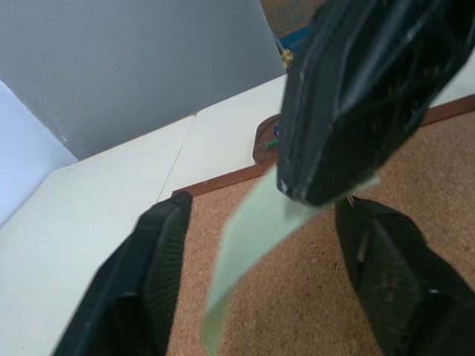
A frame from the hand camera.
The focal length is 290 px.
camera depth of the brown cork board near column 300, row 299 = 16.5 centimetres
